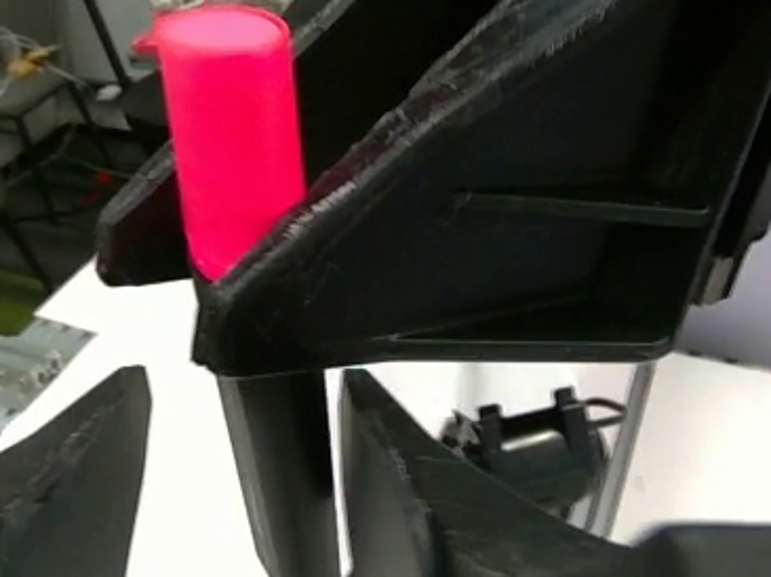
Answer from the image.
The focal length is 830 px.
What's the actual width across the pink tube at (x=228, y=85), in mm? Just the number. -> 16
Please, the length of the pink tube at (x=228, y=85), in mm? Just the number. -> 31
